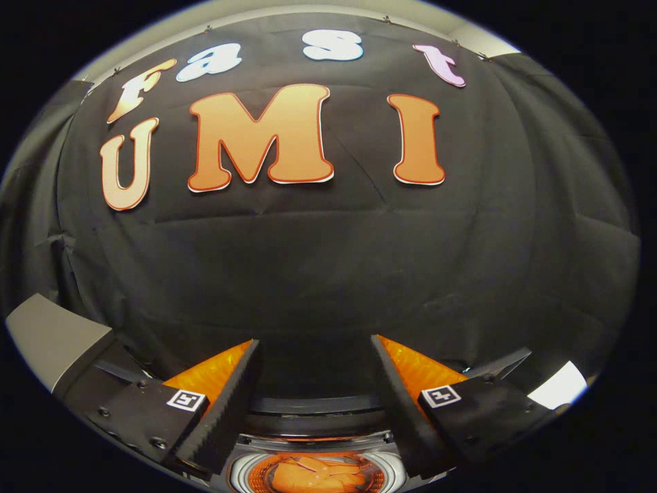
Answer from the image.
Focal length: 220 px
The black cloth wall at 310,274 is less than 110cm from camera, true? yes
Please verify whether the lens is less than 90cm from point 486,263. yes
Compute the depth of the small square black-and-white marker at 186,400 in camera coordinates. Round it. 5cm
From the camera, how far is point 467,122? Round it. 52cm
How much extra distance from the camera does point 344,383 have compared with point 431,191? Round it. 13cm
